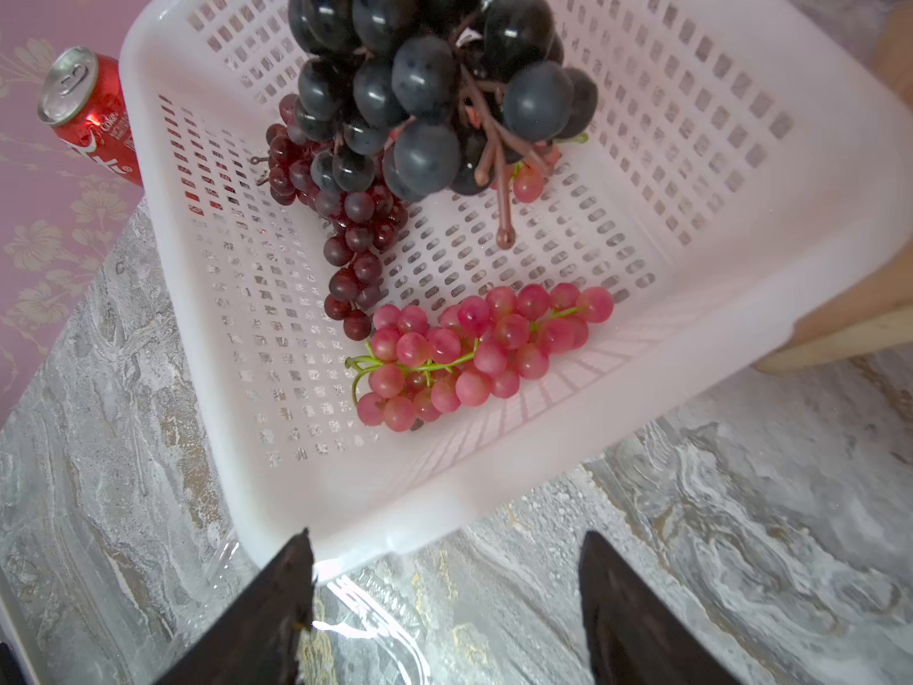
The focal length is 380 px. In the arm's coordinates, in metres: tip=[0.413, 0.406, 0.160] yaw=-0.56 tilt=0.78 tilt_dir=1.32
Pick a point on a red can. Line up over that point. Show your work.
Red can: pixel (83, 108)
Where the gripper would land: (472, 528)
Gap right in the picture ≈ -0.243 m
Gap up in the picture ≈ 0.214 m
Picture right, in the arm's axes = (cos(yaw), sin(yaw)) = (cos(-0.56), sin(-0.56)) = (0.847, -0.531)
Picture up, in the arm's axes = (-sin(yaw), cos(yaw)) = (0.531, 0.847)
Move = gap right × picture right + gap up × picture up = -0.243 × (0.847, -0.531) + 0.214 × (0.531, 0.847) = (-0.092, 0.310) m
New position = tip + move = (0.413, 0.406) + (-0.092, 0.310) = (0.321, 0.716) m
Distance to move = √((-0.092)² + 0.310²) = 0.323 m
Lined up already (within 0.02 m)? 0.323 ≥ 0.02, so no
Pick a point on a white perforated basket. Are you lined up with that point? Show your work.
White perforated basket: pixel (744, 186)
Where the gripper would land: (472, 528)
Gap right in the picture ≈ 0.111 m
Gap up in the picture ≈ 0.123 m
Picture right, in the arm's axes = (cos(yaw), sin(yaw)) = (cos(-0.56), sin(-0.56)) = (0.847, -0.531)
Picture up, in the arm's axes = (-sin(yaw), cos(yaw)) = (0.531, 0.847)
Move = gap right × picture right + gap up × picture up = 0.111 × (0.847, -0.531) + 0.123 × (0.531, 0.847) = (0.159, 0.045) m
New position = tip + move = (0.413, 0.406) + (0.159, 0.045) = (0.572, 0.451) m
Distance to move = √(0.159² + 0.045²) = 0.165 m
Lined up (within 0.02 m)? 0.165 ≥ 0.02, so no
